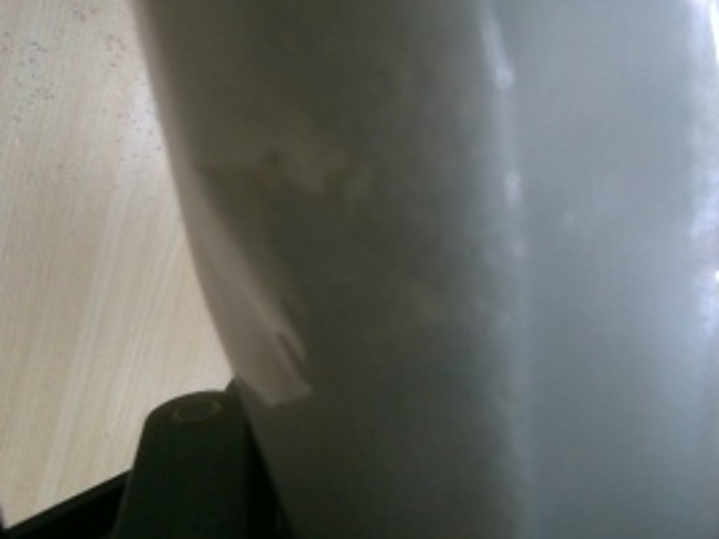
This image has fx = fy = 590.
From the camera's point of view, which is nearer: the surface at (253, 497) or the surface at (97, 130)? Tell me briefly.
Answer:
Going with the surface at (253, 497).
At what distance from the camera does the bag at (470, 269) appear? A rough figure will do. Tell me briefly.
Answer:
Roughly 2 inches from the viewpoint.
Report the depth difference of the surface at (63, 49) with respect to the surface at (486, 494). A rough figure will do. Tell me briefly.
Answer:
by 5 inches
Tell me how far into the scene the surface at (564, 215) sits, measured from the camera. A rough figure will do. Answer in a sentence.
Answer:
It's 2 inches away.
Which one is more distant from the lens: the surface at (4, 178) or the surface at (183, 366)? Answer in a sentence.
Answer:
My answer is the surface at (183, 366).
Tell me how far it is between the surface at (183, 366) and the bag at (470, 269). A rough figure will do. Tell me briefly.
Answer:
Close to 13 inches.
